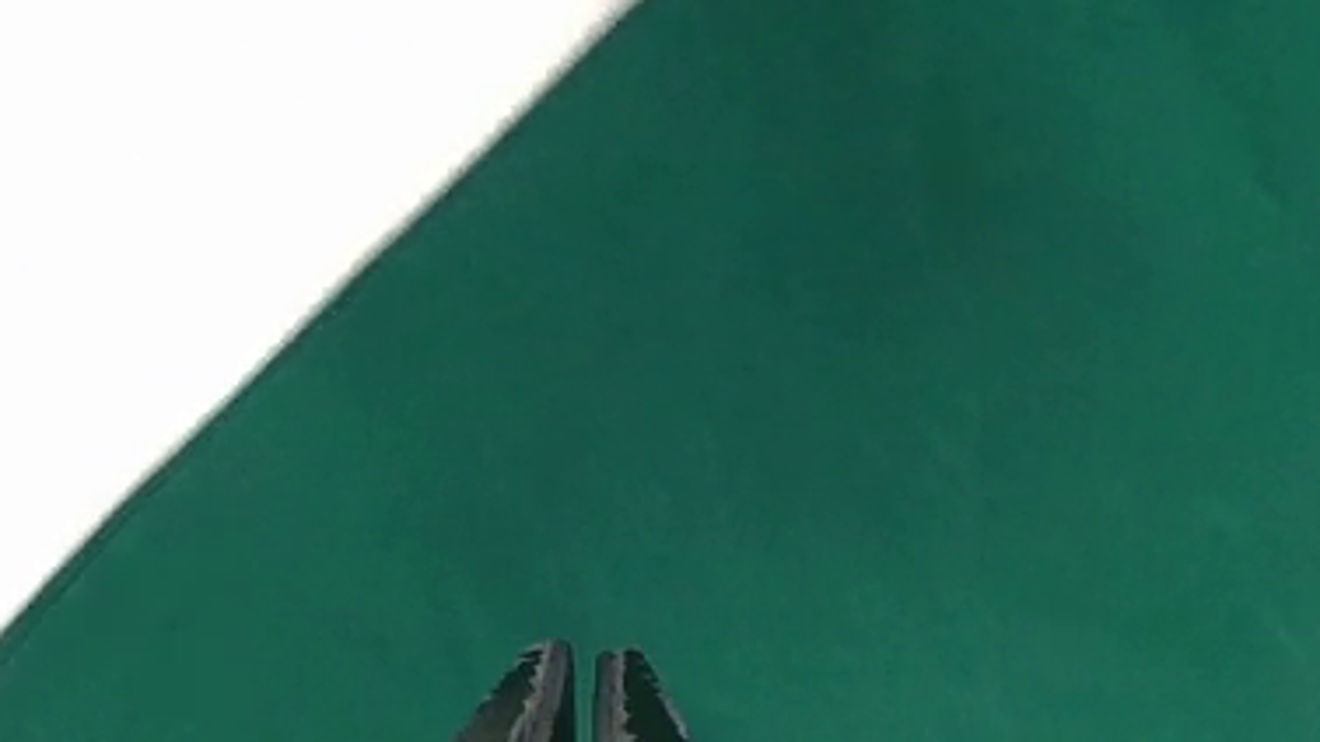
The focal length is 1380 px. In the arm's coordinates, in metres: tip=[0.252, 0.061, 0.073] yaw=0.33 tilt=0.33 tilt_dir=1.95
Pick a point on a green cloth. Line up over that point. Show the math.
Green cloth: at (1115, 323)
Spot straight below the gripper: (614, 419)
Gap right in the image ≈ 0.068 m
Gap up in the image ≈ 0.017 m
Image right, in the arm's axes = (cos(yaw), sin(yaw)) = (cos(0.33), sin(0.33)) = (0.946, 0.324)
Image up, in the arm's axes = (-sin(yaw), cos(yaw)) = (-0.324, 0.946)
Move = gap right × image right + gap up × image up = 0.068 × (0.946, 0.324) + 0.017 × (-0.324, 0.946) = (0.059, 0.038) m
New position = tip + move = (0.252, 0.061) + (0.059, 0.038) = (0.311, 0.099) m
Length of the move = √(0.059² + 0.038²) = 0.070 m
Lined up to begin with (within 0.02 m)? 0.070 ≥ 0.02, so no
